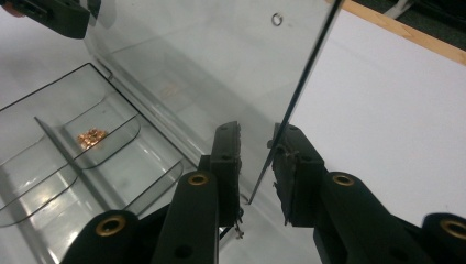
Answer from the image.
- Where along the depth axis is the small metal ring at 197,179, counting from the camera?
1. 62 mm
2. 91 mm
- 2. 91 mm
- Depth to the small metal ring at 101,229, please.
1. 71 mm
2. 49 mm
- 1. 71 mm
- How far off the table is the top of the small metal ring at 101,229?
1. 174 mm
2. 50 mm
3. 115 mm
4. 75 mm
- 3. 115 mm
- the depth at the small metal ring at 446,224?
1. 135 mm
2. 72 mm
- 2. 72 mm
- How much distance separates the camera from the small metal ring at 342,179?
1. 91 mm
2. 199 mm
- 1. 91 mm
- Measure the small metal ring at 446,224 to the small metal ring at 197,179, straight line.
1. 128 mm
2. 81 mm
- 2. 81 mm
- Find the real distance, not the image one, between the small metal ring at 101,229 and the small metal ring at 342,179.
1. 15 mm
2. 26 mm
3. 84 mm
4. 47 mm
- 3. 84 mm
